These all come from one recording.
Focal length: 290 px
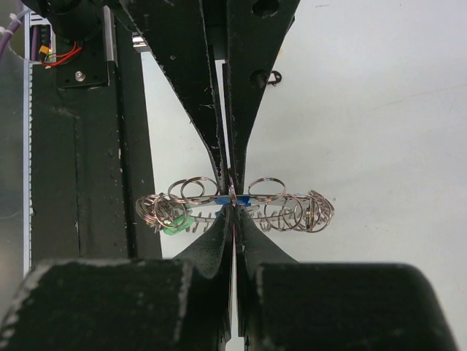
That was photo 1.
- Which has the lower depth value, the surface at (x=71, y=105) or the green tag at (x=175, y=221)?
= green tag at (x=175, y=221)
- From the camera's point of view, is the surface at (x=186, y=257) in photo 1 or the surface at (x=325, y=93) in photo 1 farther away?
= surface at (x=325, y=93) in photo 1
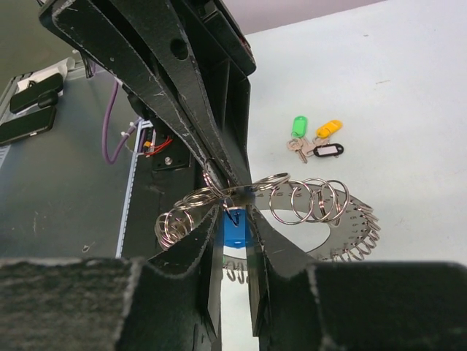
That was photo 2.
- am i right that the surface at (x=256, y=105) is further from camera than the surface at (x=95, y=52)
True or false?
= true
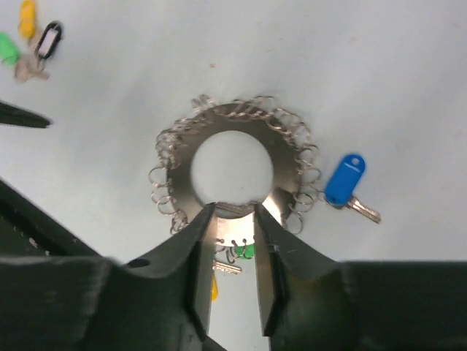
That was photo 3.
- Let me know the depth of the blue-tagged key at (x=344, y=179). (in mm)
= 255
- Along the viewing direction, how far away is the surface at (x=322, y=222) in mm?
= 266
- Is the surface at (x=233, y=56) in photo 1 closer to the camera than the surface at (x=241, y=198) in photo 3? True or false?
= true
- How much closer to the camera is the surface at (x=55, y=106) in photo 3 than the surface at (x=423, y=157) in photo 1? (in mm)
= 90
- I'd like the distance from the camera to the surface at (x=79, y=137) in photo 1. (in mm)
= 396
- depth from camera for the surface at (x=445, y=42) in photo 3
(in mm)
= 236
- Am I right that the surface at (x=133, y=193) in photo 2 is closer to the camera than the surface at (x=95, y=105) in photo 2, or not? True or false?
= true
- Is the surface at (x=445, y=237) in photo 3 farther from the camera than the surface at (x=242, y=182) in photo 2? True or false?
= true
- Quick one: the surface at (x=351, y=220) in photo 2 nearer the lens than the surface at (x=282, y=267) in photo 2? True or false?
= false
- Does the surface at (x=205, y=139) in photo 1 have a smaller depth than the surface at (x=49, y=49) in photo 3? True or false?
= true
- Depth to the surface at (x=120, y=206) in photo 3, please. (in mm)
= 324
